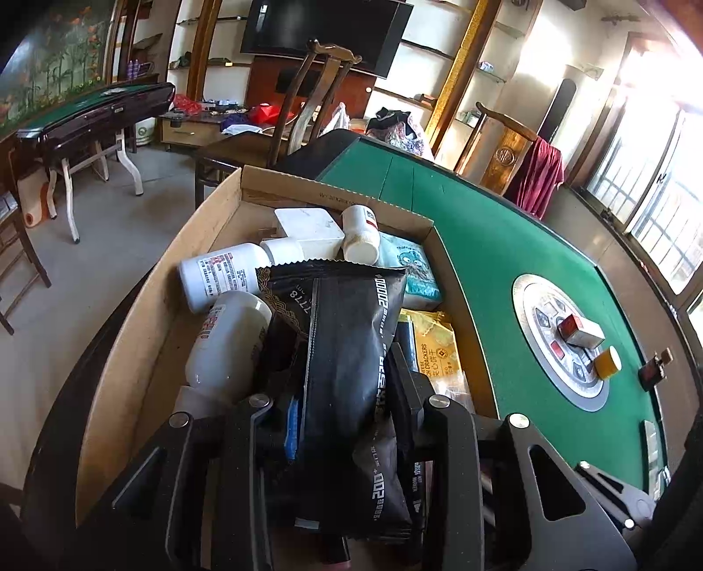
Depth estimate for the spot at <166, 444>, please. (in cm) ~5.3 cm
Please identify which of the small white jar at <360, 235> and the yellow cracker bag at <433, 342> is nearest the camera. The yellow cracker bag
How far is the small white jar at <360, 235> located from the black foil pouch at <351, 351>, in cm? ~13.4 cm
